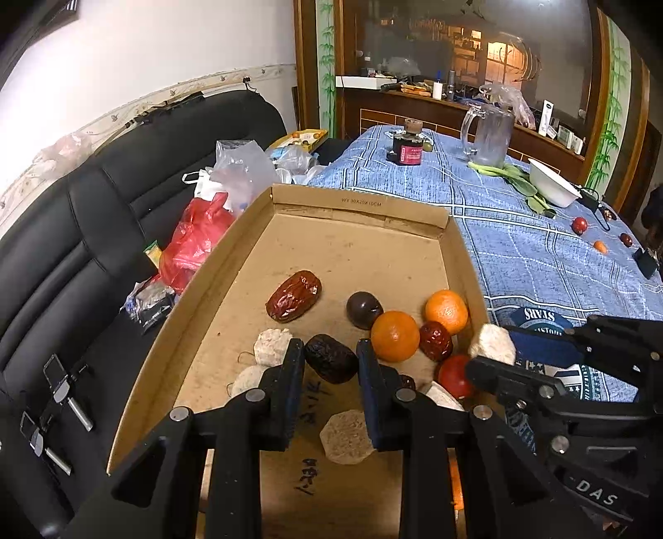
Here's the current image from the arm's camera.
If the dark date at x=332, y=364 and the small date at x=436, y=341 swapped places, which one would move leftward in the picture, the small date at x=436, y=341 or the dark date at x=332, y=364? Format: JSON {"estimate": "the small date"}
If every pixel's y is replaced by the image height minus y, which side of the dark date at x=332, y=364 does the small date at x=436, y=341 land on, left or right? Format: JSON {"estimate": "right"}
